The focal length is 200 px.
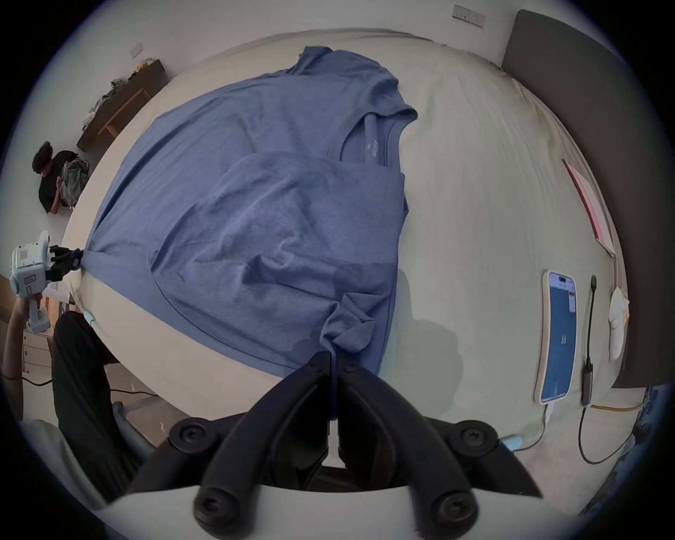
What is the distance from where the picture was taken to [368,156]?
180 mm

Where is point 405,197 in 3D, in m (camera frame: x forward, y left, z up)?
(0.174, -0.064, 0.069)

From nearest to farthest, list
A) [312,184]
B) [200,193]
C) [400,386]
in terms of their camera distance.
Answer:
1. [400,386]
2. [312,184]
3. [200,193]

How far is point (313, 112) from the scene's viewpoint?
0.21 metres

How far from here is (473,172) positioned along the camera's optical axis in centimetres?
18.2

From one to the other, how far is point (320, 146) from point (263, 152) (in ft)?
0.22

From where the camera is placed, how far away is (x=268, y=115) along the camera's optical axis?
0.700 ft

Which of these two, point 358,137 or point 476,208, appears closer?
point 476,208

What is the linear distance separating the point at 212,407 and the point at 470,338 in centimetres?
23.6

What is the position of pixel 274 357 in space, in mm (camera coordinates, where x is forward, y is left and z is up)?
(135, 47, -64)

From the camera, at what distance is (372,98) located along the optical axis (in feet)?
0.69

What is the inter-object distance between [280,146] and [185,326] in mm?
213

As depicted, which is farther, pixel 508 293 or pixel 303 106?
pixel 303 106

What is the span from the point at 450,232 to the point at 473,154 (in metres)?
0.14

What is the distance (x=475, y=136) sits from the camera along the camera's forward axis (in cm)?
20.2

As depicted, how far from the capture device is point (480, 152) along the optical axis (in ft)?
0.63

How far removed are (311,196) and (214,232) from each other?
0.338 feet

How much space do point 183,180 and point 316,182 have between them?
194 millimetres

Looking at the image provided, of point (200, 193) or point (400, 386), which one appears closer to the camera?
point (400, 386)

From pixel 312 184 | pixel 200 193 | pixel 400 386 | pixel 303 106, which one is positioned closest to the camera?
pixel 400 386

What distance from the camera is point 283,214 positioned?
154mm

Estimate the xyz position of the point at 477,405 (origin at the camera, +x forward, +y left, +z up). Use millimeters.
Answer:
(119, -122, -118)

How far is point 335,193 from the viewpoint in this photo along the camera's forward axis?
163mm
